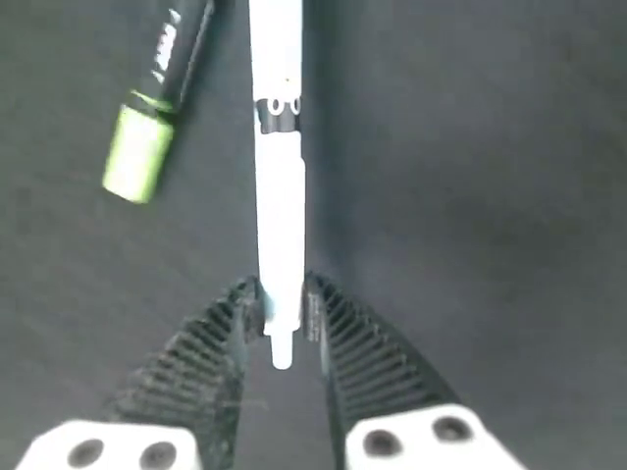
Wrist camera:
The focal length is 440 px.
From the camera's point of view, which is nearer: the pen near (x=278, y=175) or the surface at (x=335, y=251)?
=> pen near (x=278, y=175)
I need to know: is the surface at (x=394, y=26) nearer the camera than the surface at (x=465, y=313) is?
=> Yes.
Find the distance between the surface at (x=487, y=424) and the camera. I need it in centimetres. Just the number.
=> 18.1
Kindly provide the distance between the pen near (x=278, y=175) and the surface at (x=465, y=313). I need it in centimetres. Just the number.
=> 9.1
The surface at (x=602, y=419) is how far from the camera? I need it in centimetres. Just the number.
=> 18.1
